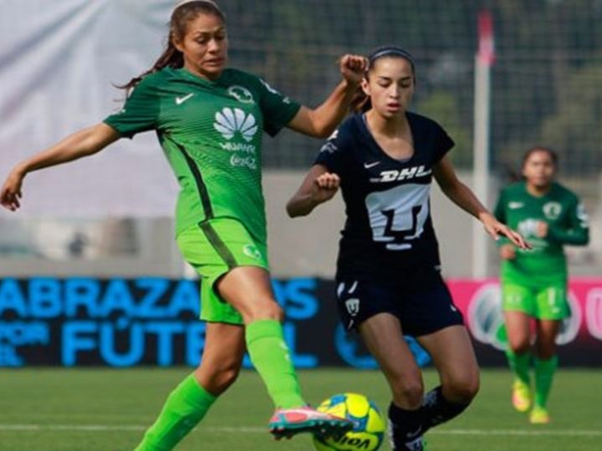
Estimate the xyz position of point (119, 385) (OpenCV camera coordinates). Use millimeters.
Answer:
(-1657, 1459, 34985)

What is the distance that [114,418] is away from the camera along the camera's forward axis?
26.8m

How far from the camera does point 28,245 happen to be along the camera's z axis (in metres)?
67.0

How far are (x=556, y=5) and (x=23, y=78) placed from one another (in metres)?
20.3

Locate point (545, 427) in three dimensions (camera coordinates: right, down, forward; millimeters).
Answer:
(1672, 1380, 26220)

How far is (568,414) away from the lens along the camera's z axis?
28.8 meters

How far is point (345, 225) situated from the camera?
1831 cm

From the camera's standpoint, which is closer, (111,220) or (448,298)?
(448,298)

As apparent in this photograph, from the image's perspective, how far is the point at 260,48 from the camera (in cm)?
4673

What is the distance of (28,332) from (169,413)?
23212 mm

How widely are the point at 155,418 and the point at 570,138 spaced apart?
31904 millimetres

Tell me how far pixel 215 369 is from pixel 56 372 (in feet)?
72.7

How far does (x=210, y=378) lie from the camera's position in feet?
55.0

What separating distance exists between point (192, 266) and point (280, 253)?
32782 mm

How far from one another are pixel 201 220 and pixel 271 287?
520 mm

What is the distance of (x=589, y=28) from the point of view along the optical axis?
2123 inches

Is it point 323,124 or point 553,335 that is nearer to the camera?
point 323,124

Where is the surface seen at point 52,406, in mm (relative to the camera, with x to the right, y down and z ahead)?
(-1899, 1382, 29315)

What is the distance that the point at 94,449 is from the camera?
21621 mm

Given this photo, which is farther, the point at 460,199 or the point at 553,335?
the point at 553,335

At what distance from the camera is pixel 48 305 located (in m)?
39.9

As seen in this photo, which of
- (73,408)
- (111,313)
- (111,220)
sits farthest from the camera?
(111,220)

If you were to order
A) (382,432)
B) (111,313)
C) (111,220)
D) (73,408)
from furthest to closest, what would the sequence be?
(111,220) → (111,313) → (73,408) → (382,432)
